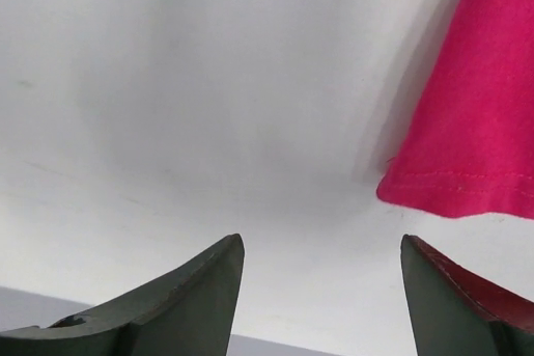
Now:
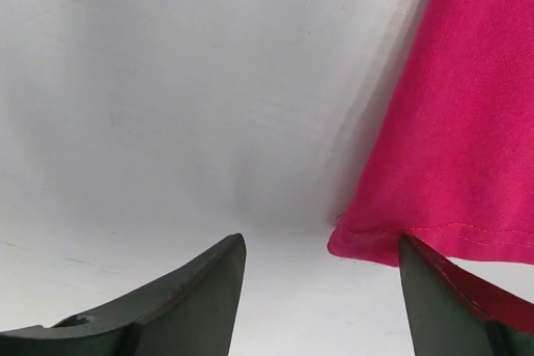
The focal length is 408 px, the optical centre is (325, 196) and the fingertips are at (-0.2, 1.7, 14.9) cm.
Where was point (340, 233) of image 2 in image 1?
[390, 179]
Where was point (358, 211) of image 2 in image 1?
[408, 154]
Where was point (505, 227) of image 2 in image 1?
out of view
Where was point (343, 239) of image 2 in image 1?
[393, 185]
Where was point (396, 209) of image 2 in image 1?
[449, 152]
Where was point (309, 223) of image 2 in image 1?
[359, 166]
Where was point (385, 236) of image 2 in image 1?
[436, 182]
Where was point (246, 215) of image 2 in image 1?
[290, 161]
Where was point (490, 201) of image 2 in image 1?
out of view
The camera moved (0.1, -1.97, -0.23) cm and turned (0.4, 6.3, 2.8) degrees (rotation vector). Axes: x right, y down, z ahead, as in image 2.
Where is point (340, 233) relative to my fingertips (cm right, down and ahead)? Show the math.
Match in image 1: (390, 179)
Lens distortion: small
With the camera's turn undone = (390, 179) rotated by (-0.4, -6.3, -2.8) degrees = (344, 180)
Shift in y = 180 - 233 = -53 px
Pixels from centre = 180 - 196 = -16 px
Depth = (focal length * move down - pixels from centre * move ahead) / shift = (408 * (-1.97) - (-16) * (-0.23)) / (-53) = (-803.76 - 3.68) / (-53) = -807.44 / (-53) = 15.2 cm
Right of the camera = (x - centre x) * depth / focal length = (340 - 325) * 15.2 / 408 = 0.6 cm
Down from the camera = (y - centre y) * depth / focal length = (233 - 196) * 15.2 / 408 = 1.4 cm
Offset = (right, down, depth) - fingertips = (0.6, 1.4, 15.2) - (-0.2, 1.7, 14.9) = (0.8, -0.3, 0.3) cm
Between the fingers? yes
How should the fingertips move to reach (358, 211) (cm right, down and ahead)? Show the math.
Match in image 1: (408, 154)
Lens distortion: small
With the camera's turn undone = (408, 154) rotated by (-0.4, -6.3, -2.8) degrees = (360, 155)
Shift in y = 155 - 211 = -56 px
Pixels from centre = 155 - 196 = -41 px
Depth = (focal length * move down - pixels from centre * move ahead) / shift = (408 * (-1.97) - (-41) * (-0.23)) / (-56) = (-803.76 - 9.43) / (-56) = -813.19 / (-56) = 14.5 cm
Right of the camera = (x - centre x) * depth / focal length = (358 - 325) * 14.5 / 408 = 1.2 cm
Down from the camera = (y - centre y) * depth / focal length = (211 - 196) * 14.5 / 408 = 0.5 cm
Offset = (right, down, depth) - fingertips = (1.2, 0.5, 14.5) - (-0.2, 1.7, 14.9) = (1.4, -1.2, -0.4) cm
Between the fingers? maybe
